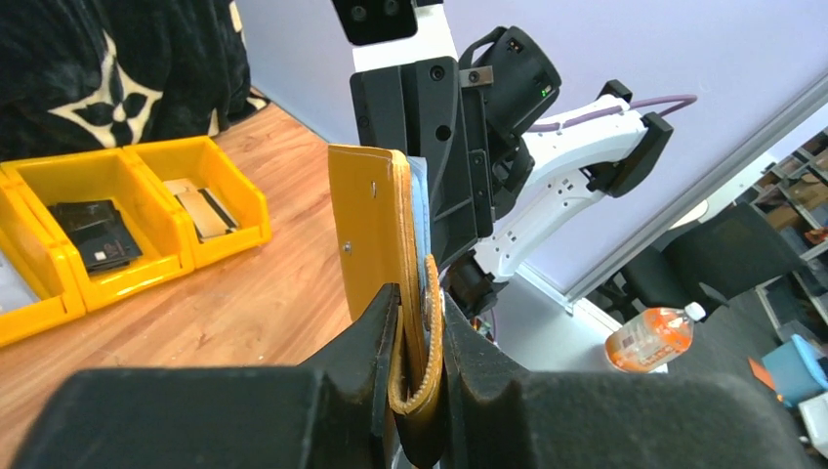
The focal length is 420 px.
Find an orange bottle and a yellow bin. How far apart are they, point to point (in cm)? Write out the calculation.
Orange bottle: at (653, 337), depth ≈ 82.3 cm
Yellow bin: at (96, 175), depth ≈ 52.4 cm
Difference in the image plane ≈ 90.8 cm
Depth difference = 82.3 - 52.4 = 29.9 cm
Straight-line distance = sqrt(difference in the image plane^2 + depth difference^2) = sqrt(90.8^2 + 29.9^2) = 95.6 cm
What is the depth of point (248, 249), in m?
0.63
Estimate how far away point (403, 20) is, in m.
0.23
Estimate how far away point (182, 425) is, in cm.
3.2
